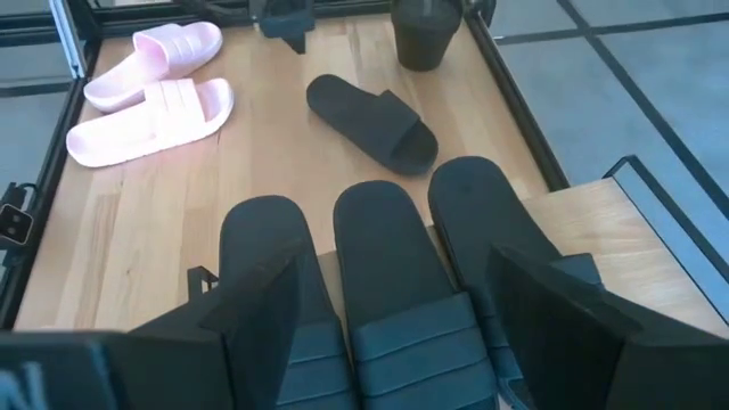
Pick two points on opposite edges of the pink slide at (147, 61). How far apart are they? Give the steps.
True span ≈ 24.8 cm
Edge pixels: (85, 96), (213, 24)
Apparent span = √((213 - 85)² + (96 - 24)²) = 147 px
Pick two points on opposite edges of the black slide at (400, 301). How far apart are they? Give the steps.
True span ≈ 8.2 cm
Edge pixels: (346, 314), (454, 290)
Apparent span = √((454 - 346)² + (314 - 290)²) = 111 px
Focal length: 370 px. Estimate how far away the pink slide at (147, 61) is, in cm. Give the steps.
Depth = focal length × true span / apparent span = 370 × 24.8 / 147 = 62.4 cm
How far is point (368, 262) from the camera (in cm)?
29.3
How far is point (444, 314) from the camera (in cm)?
21.8
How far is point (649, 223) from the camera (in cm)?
35.0
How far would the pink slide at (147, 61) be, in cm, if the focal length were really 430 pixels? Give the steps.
Depth = focal length × true span / apparent span = 430 × 24.8 / 147 = 72.5 cm
